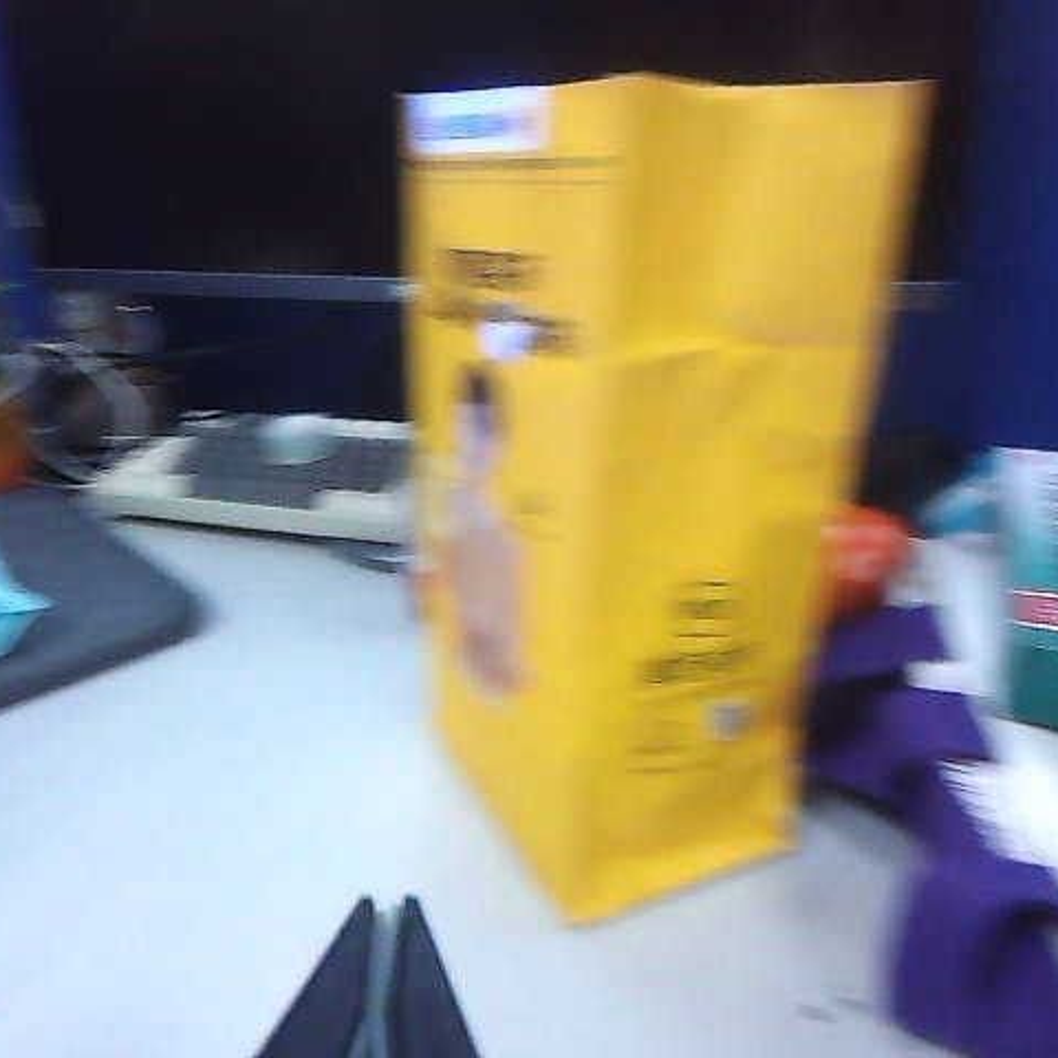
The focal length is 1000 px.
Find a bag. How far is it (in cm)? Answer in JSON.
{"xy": [651, 258], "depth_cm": 28.6}
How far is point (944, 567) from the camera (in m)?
0.445
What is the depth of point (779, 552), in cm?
35.2
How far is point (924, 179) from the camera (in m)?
0.511
